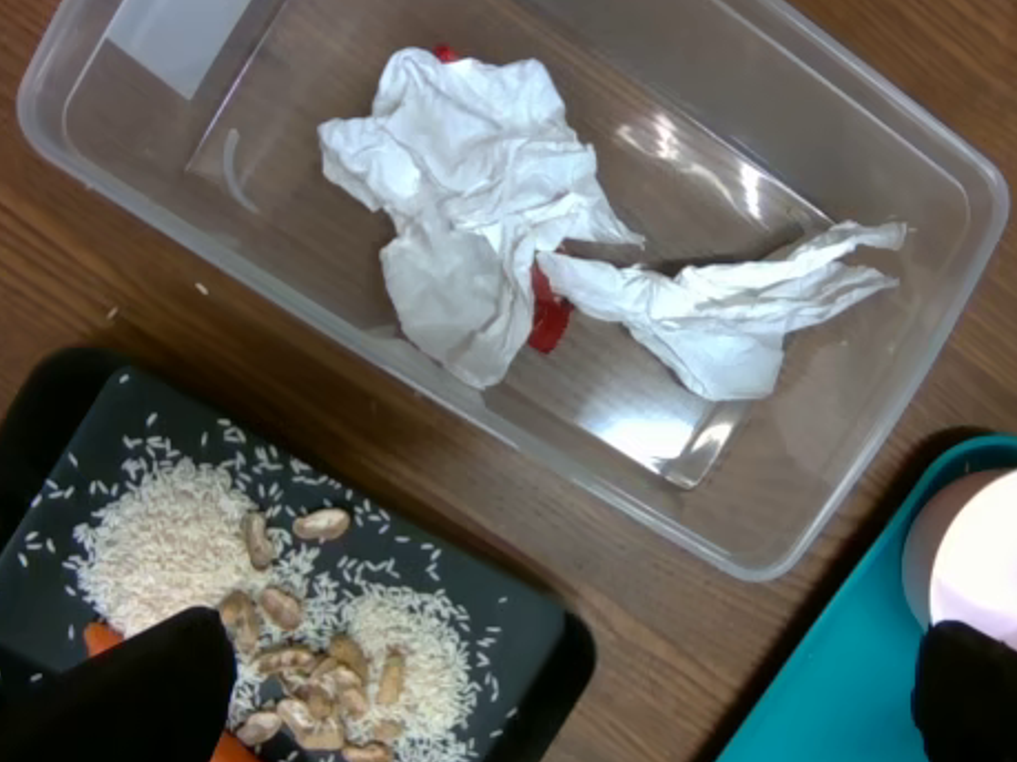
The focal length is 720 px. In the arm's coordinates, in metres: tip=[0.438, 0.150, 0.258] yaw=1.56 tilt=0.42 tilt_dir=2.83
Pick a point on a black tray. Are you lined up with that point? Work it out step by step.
Black tray: pixel (14, 645)
Spot straight below the gripper: (504, 437)
Gap right in the picture ≈ -0.225 m
Gap up in the picture ≈ -0.099 m
Picture right, in the arm's axes = (cos(yaw), sin(yaw)) = (cos(1.56), sin(1.56)) = (0.011, 1.000)
Picture up, in the arm's axes = (-sin(yaw), cos(yaw)) = (-1.000, 0.011)
Move = gap right × picture right + gap up × picture up = -0.225 × (0.011, 1.000) + (-0.099) × (-1.000, 0.011) = (0.097, -0.226) m
New position = tip + move = (0.438, 0.150) + (0.097, -0.226) = (0.535, -0.076) m
Length of the move = √(0.097² + (-0.226)²) = 0.246 m
Lined up (within 0.02 m)? 0.246 ≥ 0.02, so no
